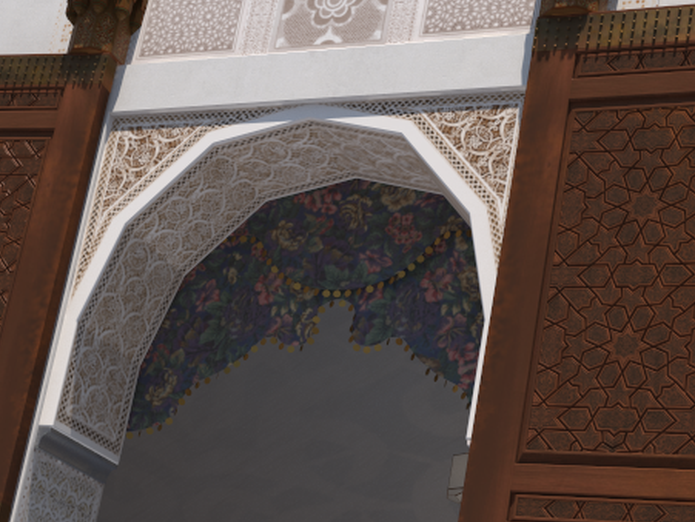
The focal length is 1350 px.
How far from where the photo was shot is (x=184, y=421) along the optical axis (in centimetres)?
590

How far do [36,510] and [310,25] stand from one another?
1290mm

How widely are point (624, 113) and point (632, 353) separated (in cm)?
53

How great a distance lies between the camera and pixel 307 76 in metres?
3.27

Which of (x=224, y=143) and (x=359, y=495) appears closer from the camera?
(x=224, y=143)

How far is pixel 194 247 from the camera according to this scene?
3.49m

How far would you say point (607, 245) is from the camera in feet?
8.84

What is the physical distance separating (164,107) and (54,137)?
271 mm

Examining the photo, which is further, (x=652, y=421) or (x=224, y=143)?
(x=224, y=143)

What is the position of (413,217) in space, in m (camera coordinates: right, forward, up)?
(0.16, 3.33, 0.10)

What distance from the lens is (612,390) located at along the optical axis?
2545 millimetres

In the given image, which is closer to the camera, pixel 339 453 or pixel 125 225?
pixel 125 225

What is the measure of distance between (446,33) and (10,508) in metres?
1.44

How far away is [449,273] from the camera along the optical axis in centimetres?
323

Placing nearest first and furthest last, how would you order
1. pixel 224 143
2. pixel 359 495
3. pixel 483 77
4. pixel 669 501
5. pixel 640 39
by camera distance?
pixel 669 501 → pixel 640 39 → pixel 483 77 → pixel 224 143 → pixel 359 495

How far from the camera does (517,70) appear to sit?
3.03m

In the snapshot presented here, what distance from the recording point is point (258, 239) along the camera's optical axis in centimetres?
353

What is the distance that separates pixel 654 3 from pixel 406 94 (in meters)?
0.57

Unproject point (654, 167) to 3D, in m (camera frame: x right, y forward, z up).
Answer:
(0.61, 2.73, 0.19)

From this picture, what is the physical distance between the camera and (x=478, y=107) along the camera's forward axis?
10.00 feet

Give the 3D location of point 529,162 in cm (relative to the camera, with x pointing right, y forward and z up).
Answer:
(37, 285, 20)

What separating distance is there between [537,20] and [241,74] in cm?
74

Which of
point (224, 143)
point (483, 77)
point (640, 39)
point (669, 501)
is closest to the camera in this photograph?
point (669, 501)
